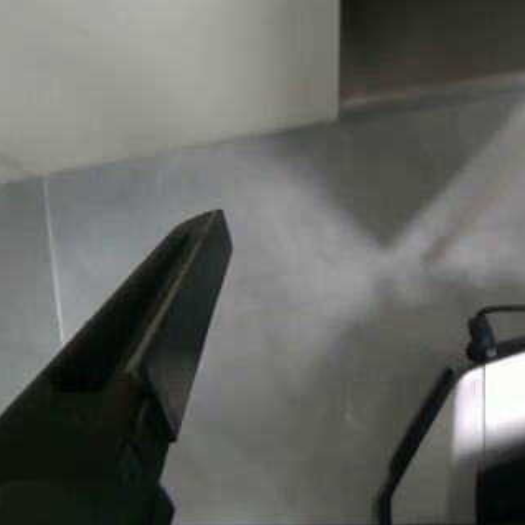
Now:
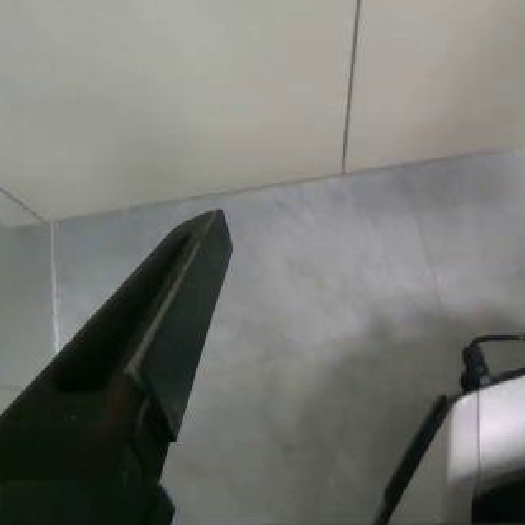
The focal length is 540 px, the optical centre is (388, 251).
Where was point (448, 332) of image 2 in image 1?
[453, 283]
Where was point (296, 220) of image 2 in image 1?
[294, 169]
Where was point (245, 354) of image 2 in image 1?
[246, 308]
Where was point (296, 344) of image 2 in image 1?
[298, 297]
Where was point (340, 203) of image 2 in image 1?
[340, 151]
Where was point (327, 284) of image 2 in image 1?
[328, 236]
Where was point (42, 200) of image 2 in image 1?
[26, 157]
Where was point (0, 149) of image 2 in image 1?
out of view
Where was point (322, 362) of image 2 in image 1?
[325, 315]
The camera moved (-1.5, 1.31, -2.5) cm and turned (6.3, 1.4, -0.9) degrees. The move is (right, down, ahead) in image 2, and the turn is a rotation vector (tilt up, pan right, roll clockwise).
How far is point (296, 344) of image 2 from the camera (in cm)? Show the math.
Match in image 1: (298, 297)
Lens distortion: small
Corrected for the turn = (298, 297) rotated by (-6.3, -1.4, 0.9) degrees = (282, 356)
Parallax in x = 282 - 296 = -14 px
Pixels from centre = 282 - 388 = -106 px
Depth = (focal length * move right - pixels from centre * move ahead) / parallax = (540 * (-1.5) - (-106) * (-2.5)) / (-14) = (-810 - 265) / (-14) = -1075 / (-14) = 76.8 cm
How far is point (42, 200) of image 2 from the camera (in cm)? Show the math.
Match in image 1: (26, 157)
Lens distortion: small
Corrected for the turn = (26, 157) rotated by (-6.3, -1.4, 0.9) degrees = (13, 210)
Parallax in x = 13 - 42 = -29 px
Pixels from centre = 13 - 388 = -375 px
Depth = (focal length * move right - pixels from centre * move ahead) / parallax = (540 * (-1.5) - (-375) * (-2.5)) / (-29) = (-810 - 937.5) / (-29) = -1747.5 / (-29) = 60.3 cm
